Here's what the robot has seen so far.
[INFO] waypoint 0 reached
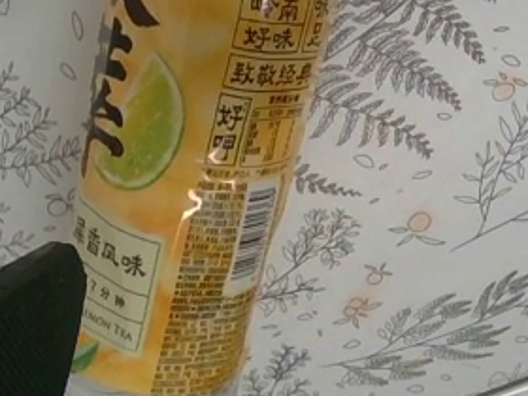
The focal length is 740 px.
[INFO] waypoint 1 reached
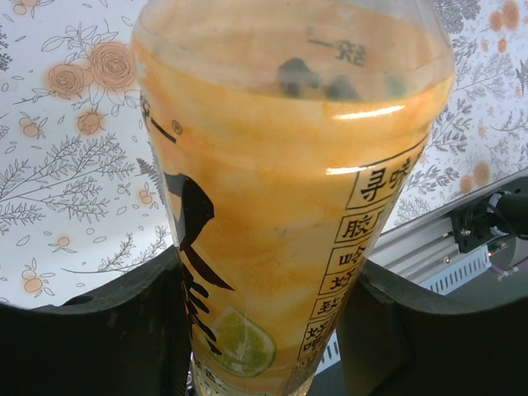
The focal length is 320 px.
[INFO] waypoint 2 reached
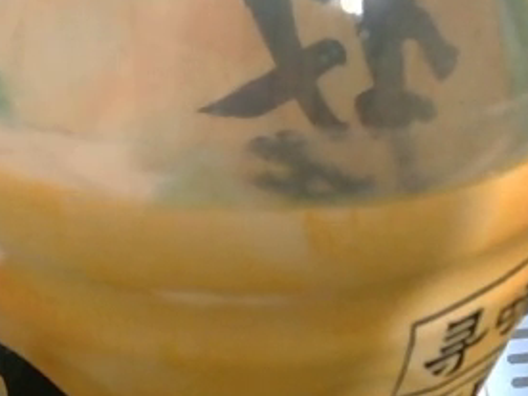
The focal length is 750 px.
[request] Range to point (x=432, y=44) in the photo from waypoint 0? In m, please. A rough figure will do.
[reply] The range from the camera to point (x=432, y=44) in the photo from waypoint 0 is 0.24 m.
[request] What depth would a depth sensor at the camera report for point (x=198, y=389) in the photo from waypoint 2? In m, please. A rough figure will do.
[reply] Point (x=198, y=389) in the photo from waypoint 2 has a depth from the camera of 0.06 m.
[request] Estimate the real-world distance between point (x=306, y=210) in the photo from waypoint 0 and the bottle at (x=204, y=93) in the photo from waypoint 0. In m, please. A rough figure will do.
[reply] Going straight from point (x=306, y=210) in the photo from waypoint 0 to the bottle at (x=204, y=93) in the photo from waypoint 0 covers 0.10 m.
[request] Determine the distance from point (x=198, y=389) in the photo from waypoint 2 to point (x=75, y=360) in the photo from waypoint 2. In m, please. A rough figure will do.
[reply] The distance separating point (x=198, y=389) in the photo from waypoint 2 and point (x=75, y=360) in the photo from waypoint 2 is roughly 0.01 m.
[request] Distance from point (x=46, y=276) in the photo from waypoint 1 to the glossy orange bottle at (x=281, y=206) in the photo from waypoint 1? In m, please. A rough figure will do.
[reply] From the glossy orange bottle at (x=281, y=206) in the photo from waypoint 1 to point (x=46, y=276) in the photo from waypoint 1 it is 0.30 m.
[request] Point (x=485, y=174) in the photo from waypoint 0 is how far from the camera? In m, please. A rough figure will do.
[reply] In camera coordinates, point (x=485, y=174) in the photo from waypoint 0 has a depth of 0.27 m.
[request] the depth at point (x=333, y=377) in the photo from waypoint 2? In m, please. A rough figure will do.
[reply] The depth of point (x=333, y=377) in the photo from waypoint 2 is 0.07 m.
